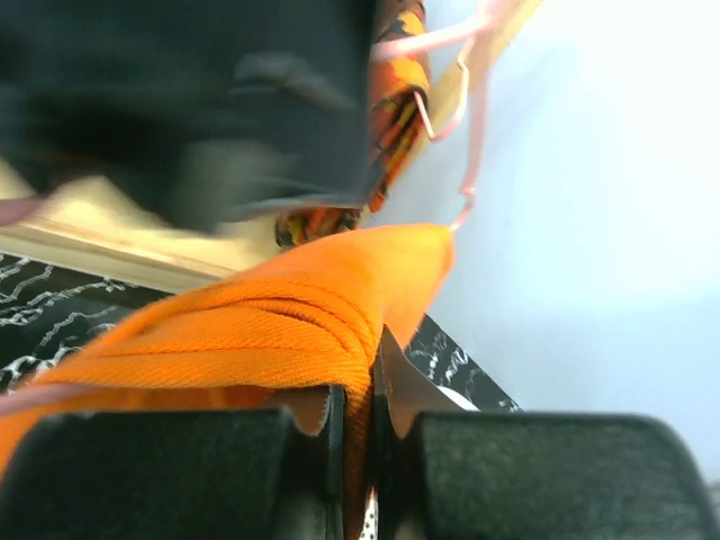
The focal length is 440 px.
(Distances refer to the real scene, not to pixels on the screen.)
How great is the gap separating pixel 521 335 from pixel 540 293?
0.086 metres

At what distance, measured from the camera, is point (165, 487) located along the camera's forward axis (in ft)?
0.101

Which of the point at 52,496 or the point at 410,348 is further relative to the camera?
the point at 410,348

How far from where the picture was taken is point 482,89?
0.605m

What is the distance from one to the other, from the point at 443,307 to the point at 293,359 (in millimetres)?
691

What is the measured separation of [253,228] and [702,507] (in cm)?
66.8

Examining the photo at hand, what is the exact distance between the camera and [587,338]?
677mm

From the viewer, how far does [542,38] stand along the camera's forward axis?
1.801ft

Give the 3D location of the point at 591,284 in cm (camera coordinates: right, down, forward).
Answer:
(33.3, 1.4, 64.3)

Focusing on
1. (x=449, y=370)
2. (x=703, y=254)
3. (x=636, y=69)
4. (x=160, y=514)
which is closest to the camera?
(x=160, y=514)

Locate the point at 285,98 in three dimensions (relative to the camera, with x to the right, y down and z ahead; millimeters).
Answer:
(-16, -35, 87)

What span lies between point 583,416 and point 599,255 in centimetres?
66.9

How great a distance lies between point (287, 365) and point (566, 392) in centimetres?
74.1

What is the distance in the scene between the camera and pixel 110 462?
32 millimetres

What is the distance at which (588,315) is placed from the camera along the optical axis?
66.3cm

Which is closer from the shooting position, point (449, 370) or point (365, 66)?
point (365, 66)

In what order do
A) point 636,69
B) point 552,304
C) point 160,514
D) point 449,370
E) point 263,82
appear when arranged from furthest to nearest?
point 449,370 > point 552,304 > point 636,69 > point 263,82 > point 160,514

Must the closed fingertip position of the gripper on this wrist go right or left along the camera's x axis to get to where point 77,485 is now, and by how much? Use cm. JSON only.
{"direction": "left", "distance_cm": 1.9}

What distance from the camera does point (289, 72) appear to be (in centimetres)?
8.5

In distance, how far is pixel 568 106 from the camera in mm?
566

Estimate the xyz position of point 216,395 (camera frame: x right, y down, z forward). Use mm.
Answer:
(-34, 28, 102)

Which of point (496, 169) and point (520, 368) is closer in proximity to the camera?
point (496, 169)

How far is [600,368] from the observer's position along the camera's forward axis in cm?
68.6

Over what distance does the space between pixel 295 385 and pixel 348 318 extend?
0.102 ft

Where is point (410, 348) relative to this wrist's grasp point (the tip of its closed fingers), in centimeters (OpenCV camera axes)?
(7.5, 9.9, 56.3)

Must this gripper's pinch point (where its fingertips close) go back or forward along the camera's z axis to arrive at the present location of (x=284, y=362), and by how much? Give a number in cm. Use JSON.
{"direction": "back", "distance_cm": 4.7}

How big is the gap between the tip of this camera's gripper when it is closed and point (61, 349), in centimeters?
39.9
